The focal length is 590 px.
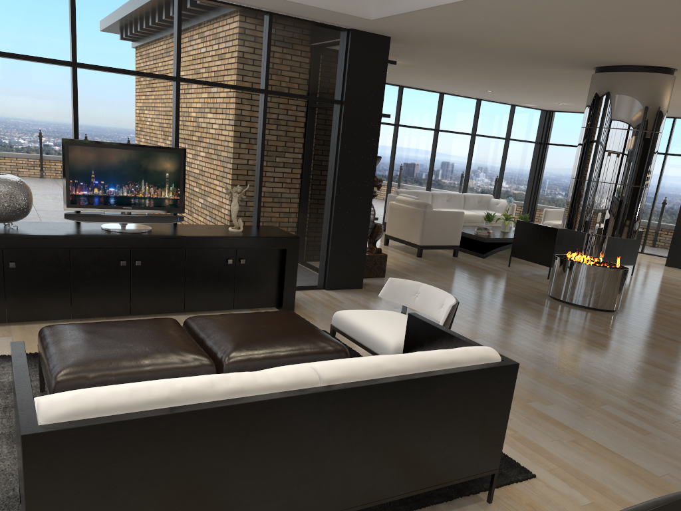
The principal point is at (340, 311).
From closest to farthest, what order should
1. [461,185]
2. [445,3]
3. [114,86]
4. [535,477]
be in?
[535,477], [445,3], [114,86], [461,185]

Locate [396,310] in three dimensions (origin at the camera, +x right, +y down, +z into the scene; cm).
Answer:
(58, -1, 617)

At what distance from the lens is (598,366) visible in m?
5.09

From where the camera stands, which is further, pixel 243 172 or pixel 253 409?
pixel 243 172

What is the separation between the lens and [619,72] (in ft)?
21.1

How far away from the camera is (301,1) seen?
16.5 feet

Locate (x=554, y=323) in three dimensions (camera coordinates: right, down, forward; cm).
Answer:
(229, 13, 629)

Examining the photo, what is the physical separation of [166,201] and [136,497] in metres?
3.66

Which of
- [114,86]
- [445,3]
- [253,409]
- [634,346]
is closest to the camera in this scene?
[253,409]

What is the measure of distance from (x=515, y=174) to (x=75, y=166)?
10.6 meters

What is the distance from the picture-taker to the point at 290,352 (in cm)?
343

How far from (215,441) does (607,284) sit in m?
6.11

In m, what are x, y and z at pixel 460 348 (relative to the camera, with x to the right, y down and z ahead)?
(0.54, 0.17, 2.66)

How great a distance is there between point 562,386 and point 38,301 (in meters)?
4.17

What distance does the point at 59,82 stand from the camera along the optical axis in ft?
16.0

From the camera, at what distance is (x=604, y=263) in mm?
7036

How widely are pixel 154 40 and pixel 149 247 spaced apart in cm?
186

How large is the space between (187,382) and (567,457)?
2428mm

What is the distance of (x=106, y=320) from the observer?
496 cm

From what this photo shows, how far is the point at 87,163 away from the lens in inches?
186

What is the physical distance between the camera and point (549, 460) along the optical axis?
3.40 m

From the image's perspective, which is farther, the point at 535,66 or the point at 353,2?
the point at 535,66

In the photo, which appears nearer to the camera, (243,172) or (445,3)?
(445,3)
